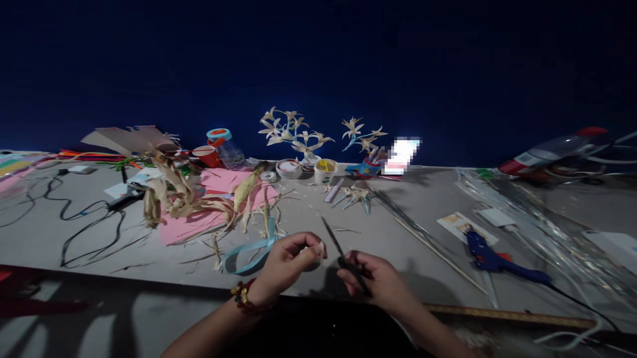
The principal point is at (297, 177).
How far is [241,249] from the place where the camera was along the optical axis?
36.9cm

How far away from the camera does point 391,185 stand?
1.668ft

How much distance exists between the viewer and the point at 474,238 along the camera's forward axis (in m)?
0.366

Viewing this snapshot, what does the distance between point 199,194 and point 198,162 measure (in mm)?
204

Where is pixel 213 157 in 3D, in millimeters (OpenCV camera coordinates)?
(-300, -95, 559)

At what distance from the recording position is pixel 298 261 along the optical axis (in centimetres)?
21.1

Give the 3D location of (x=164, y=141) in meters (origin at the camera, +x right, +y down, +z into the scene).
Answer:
(-0.452, -0.163, 0.532)

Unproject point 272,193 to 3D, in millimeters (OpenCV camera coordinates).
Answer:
(-77, 70, 491)

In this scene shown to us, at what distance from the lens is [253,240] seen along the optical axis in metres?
0.385

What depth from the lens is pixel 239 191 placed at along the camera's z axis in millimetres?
470

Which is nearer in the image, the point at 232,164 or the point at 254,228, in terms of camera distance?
the point at 254,228

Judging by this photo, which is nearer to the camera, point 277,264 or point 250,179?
point 277,264

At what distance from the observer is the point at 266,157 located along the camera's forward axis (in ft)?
2.013

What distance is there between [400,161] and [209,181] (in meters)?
0.661

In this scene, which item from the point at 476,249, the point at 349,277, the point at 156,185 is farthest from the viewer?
the point at 156,185

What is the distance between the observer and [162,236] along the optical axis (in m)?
0.403

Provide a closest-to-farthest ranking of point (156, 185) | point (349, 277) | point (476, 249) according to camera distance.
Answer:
point (349, 277) < point (476, 249) < point (156, 185)

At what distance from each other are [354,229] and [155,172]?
73.6cm

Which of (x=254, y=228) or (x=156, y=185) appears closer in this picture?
(x=254, y=228)

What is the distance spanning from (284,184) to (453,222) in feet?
1.599

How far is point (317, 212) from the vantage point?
0.443 meters

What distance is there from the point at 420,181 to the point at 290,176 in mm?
435

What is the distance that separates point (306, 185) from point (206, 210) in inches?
12.23
